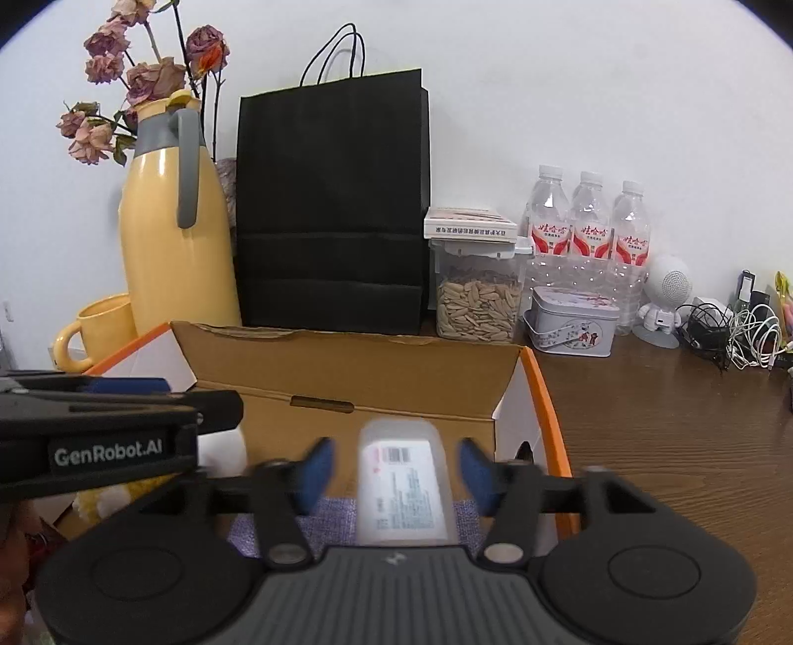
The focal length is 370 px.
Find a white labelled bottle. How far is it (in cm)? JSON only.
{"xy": [404, 489], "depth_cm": 14.4}
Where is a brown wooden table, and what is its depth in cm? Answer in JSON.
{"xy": [669, 412], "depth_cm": 30.0}
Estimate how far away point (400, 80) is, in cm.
32.8
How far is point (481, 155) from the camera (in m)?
0.458
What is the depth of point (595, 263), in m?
0.440
